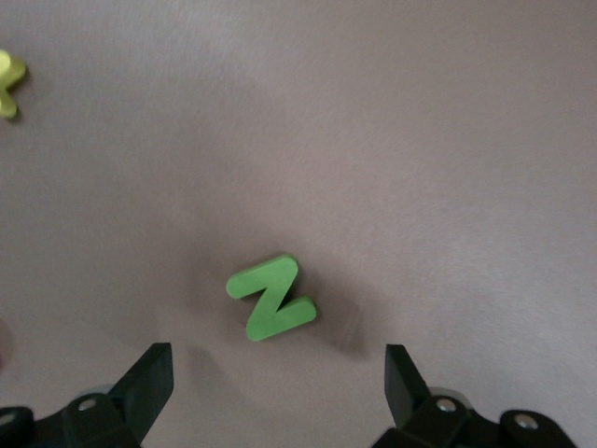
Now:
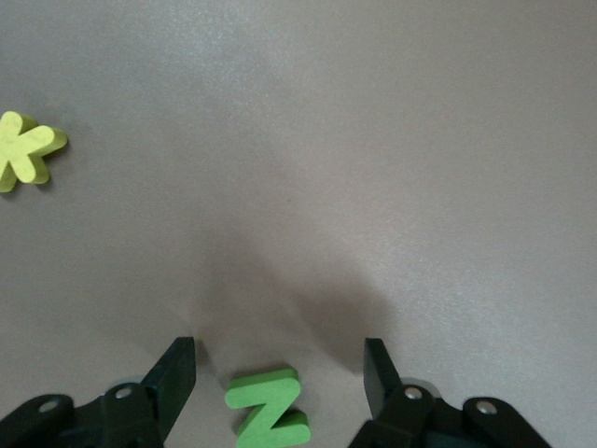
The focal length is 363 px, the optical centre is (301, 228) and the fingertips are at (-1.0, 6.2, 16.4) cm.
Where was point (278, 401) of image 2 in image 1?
[279, 283]
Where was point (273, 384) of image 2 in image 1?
[271, 266]
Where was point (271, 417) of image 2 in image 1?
[275, 300]
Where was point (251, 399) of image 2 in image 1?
[252, 286]
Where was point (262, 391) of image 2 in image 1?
[261, 276]
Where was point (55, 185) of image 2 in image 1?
[24, 115]
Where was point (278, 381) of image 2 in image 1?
[275, 263]
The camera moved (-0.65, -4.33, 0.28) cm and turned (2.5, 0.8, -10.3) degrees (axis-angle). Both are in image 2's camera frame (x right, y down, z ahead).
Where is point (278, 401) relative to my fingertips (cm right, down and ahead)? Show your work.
Same point in image 1: (279, 283)
Lens distortion: small
With the camera's turn undone = (279, 283) rotated by (-2.5, -0.8, 10.3) degrees = (263, 294)
Disparity in y = 294 − 401 = -107 px
Pixels from centre = 294 − 228 = 66 px
Depth = (focal length × move down − pixels from centre × move ahead) / disparity = (363 × (-4.33) − 66 × 0.28) / (-107) = (-1571.79 − 18.48) / (-107) = -1590.27 / (-107) = 14.9 cm
Right of the camera = (x − centre x) × depth / focal length = (278 − 301) × 14.9 / 363 = -0.9 cm
Down from the camera = (y − centre y) × depth / focal length = (401 − 228) × 14.9 / 363 = 7.1 cm
From the fingertips = (right, down, depth) − fingertips = (-0.9, 7.1, 14.9) − (-1.0, 6.2, 16.4) = (0.1, 0.9, -1.5) cm
If I closed now, would that point be between the fingertips? yes
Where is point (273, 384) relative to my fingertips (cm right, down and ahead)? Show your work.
Same point in image 1: (271, 266)
Lens distortion: small
With the camera's turn undone = (271, 266) rotated by (-2.5, -0.8, 10.3) degrees = (258, 276)
Disparity in y = 276 − 384 = -108 px
Pixels from centre = 276 − 228 = 48 px
Depth = (focal length × move down − pixels from centre × move ahead) / disparity = (363 × (-4.33) − 48 × 0.28) / (-108) = (-1571.79 − 13.44) / (-108) = -1585.23 / (-108) = 14.7 cm
Right of the camera = (x − centre x) × depth / focal length = (273 − 301) × 14.7 / 363 = -1.1 cm
Down from the camera = (y − centre y) × depth / focal length = (384 − 228) × 14.7 / 363 = 6.3 cm
From the fingertips = (right, down, depth) − fingertips = (-1.1, 6.3, 14.7) − (-1.0, 6.2, 16.4) = (-0.1, 0.1, -1.7) cm
If I closed now, would that point be between the fingertips? yes
